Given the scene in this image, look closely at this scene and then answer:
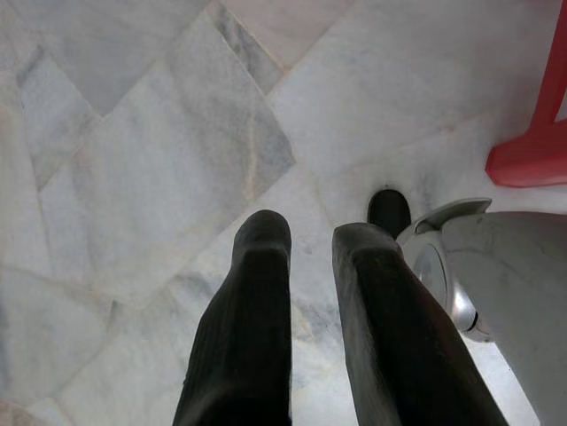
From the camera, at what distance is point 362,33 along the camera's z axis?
1.971ft

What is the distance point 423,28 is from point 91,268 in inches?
30.35

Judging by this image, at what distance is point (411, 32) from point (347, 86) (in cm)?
13.3

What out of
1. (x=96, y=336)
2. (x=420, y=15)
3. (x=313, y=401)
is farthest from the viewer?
(x=96, y=336)

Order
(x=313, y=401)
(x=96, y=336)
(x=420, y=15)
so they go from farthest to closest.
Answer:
(x=96, y=336) → (x=313, y=401) → (x=420, y=15)

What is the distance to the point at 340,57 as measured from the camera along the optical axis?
61.0 centimetres

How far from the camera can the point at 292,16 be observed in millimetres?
619

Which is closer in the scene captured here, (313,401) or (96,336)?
(313,401)

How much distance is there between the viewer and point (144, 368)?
731mm

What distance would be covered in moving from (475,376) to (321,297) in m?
0.581

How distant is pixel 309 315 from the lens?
649 millimetres

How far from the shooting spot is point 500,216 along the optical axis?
0.668 ft

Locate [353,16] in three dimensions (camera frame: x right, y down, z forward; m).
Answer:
(0.109, -0.338, 0.601)

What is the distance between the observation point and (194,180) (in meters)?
0.676

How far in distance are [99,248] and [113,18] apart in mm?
456

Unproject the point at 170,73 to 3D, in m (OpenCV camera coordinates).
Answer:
(-0.224, -0.269, 0.670)

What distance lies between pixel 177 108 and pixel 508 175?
1.880 feet

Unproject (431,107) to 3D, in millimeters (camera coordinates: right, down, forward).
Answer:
(235, -179, 590)

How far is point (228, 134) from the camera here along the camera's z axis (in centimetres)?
65.7

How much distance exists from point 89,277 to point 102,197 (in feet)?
0.560

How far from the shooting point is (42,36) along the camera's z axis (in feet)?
2.366

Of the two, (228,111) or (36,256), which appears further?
(36,256)
